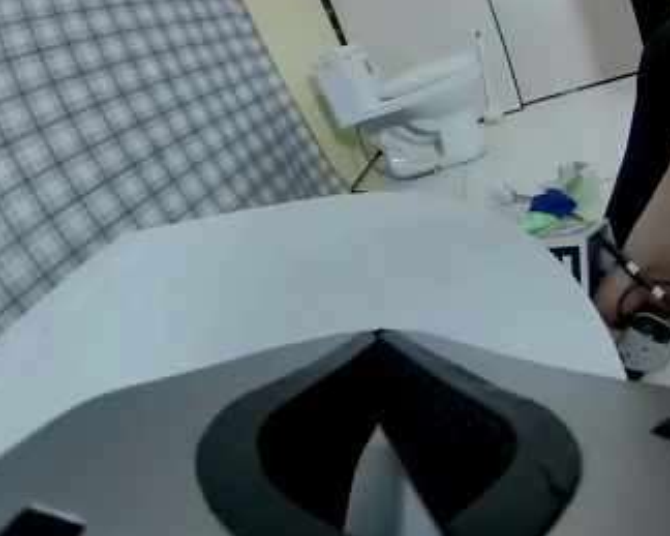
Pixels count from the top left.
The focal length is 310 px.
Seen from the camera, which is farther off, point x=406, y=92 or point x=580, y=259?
point x=406, y=92
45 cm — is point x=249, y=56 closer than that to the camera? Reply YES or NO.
NO
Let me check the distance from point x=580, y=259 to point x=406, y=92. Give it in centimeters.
108.0
